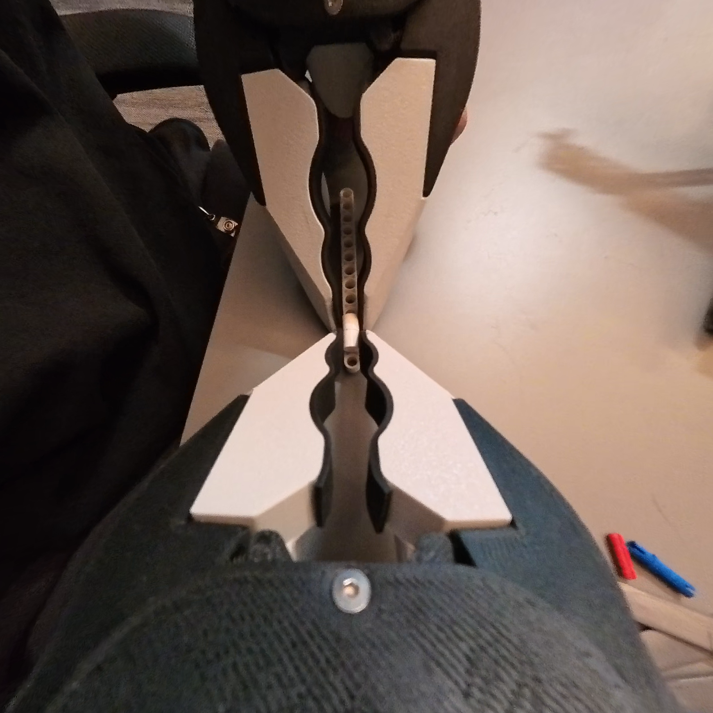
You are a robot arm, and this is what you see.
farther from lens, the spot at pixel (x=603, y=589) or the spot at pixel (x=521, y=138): the spot at pixel (x=521, y=138)
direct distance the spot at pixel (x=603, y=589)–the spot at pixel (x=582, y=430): 4 inches
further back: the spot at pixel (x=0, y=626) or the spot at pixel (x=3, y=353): the spot at pixel (x=0, y=626)
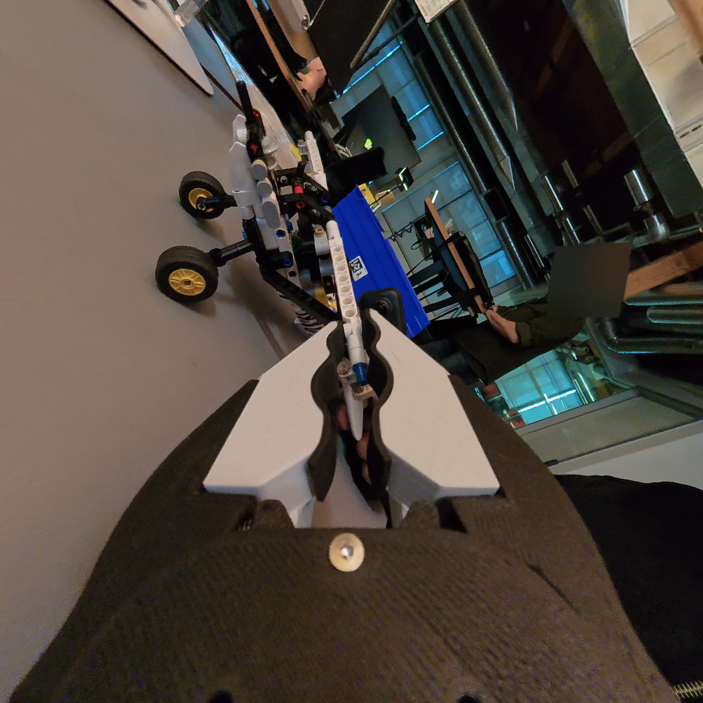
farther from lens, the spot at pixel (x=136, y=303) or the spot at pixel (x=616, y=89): the spot at pixel (x=616, y=89)
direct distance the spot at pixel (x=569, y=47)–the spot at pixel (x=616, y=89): 62 inches
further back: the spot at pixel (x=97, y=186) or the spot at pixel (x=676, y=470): the spot at pixel (x=676, y=470)
